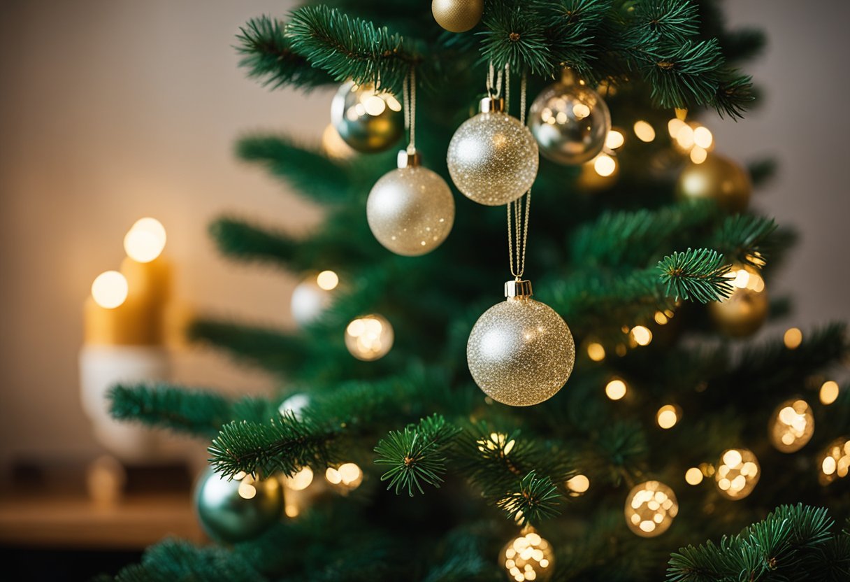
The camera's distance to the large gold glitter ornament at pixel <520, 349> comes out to 54 centimeters.
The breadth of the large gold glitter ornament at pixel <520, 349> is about 6 centimeters.
